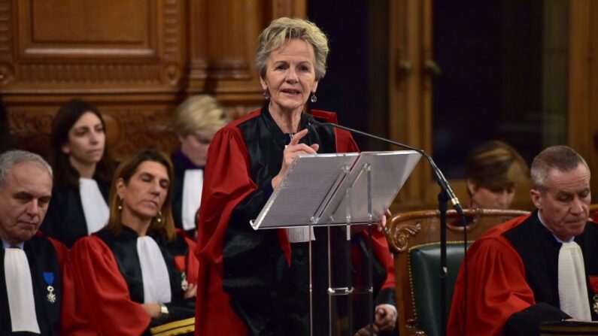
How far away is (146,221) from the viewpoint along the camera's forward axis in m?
9.75

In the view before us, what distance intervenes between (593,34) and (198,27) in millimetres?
3543

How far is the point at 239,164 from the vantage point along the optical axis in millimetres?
7055

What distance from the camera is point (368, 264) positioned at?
6.73 metres

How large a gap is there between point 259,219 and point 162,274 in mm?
3368

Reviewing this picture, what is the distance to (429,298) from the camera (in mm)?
8594

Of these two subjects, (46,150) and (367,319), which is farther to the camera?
(46,150)

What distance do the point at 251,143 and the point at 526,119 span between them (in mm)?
8702

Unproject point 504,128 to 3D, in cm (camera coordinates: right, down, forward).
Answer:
(150, -29, 1609)

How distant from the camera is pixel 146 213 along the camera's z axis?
9625mm

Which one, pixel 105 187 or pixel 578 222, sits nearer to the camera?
pixel 578 222

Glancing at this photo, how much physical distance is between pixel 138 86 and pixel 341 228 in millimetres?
5703

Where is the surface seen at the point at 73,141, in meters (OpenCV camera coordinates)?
(-1.15, -0.13, 11.21)

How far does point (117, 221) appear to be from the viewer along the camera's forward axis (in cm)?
963

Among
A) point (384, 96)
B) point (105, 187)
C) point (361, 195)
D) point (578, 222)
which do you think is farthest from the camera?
point (384, 96)

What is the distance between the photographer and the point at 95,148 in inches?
441

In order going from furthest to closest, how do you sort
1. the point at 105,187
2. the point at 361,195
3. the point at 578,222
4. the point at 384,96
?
the point at 384,96
the point at 105,187
the point at 578,222
the point at 361,195

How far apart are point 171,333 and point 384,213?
2.51m

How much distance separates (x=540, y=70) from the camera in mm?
15531

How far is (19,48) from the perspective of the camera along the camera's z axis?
11.7 meters

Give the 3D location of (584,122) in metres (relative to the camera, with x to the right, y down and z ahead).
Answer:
(1.96, -0.31, 15.08)

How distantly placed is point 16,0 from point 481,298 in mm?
4395
